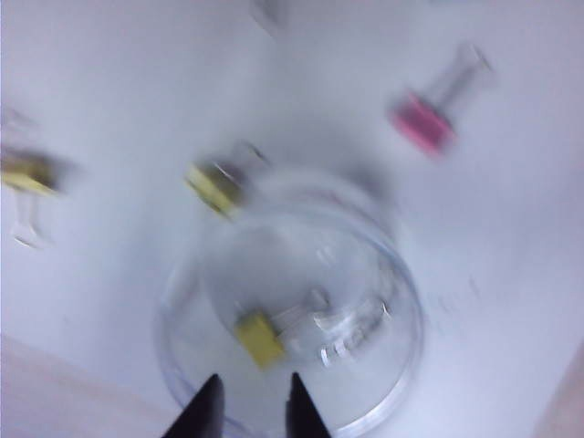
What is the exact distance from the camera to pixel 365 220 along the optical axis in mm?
208

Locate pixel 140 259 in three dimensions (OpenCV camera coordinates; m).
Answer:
(-0.083, 0.022, 0.221)

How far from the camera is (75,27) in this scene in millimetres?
203

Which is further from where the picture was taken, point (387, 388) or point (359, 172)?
point (387, 388)

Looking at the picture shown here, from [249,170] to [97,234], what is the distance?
0.089 m

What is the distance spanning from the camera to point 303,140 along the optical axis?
203mm

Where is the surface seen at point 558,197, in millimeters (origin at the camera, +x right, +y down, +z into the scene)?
(124, -10, 198)

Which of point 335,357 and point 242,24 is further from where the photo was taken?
point 335,357

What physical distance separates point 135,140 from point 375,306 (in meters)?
0.149

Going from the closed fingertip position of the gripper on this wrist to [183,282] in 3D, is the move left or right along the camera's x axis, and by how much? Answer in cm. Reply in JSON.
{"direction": "left", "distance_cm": 5.2}

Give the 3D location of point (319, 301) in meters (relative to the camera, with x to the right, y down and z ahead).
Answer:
(0.012, 0.044, 0.217)

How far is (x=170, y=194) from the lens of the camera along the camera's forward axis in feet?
0.700

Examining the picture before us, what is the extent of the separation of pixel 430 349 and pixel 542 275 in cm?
6.7

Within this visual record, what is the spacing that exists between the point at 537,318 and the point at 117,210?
22.2 cm

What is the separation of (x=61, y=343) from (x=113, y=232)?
7.4cm

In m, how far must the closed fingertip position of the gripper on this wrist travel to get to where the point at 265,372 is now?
0.141

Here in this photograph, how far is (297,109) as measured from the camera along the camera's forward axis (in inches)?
7.91

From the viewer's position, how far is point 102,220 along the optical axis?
0.218 metres

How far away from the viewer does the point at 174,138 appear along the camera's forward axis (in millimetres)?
208

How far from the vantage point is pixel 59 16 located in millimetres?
202

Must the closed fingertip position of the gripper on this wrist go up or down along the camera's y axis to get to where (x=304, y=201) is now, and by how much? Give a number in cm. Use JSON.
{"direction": "up", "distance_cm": 4.5}

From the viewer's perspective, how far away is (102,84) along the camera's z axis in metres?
0.206

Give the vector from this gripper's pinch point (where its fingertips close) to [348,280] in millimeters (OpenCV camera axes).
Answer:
(35, -5, 118)

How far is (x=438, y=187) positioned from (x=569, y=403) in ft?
0.512
